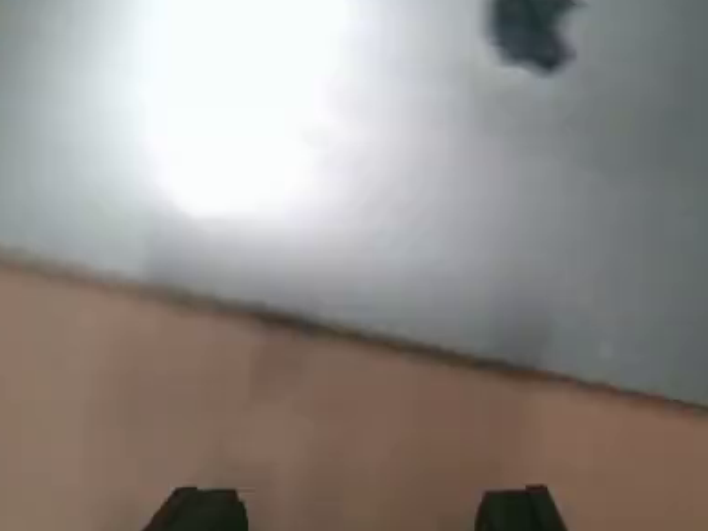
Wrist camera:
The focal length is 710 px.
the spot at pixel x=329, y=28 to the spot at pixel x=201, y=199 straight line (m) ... 0.062
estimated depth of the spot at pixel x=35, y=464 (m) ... 0.199
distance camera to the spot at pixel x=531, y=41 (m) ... 0.213
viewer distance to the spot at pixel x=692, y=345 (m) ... 0.215
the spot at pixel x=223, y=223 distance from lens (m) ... 0.204
